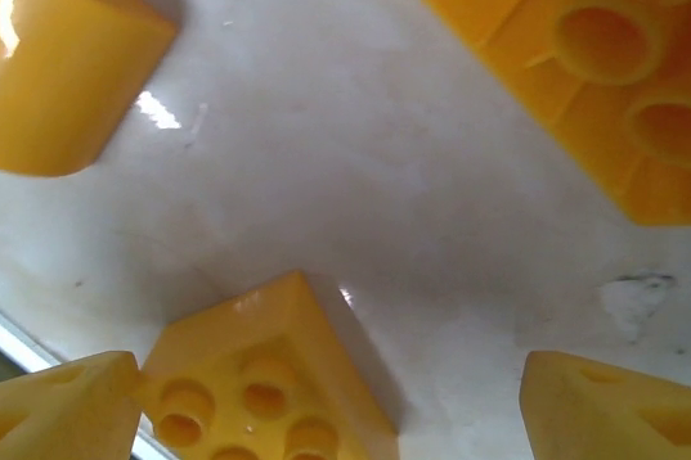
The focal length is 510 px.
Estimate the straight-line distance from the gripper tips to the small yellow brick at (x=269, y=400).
1.3 cm
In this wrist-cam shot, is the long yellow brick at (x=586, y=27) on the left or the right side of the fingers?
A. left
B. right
B
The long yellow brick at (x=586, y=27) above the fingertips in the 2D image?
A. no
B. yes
B
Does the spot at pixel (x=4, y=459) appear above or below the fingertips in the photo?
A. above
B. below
B
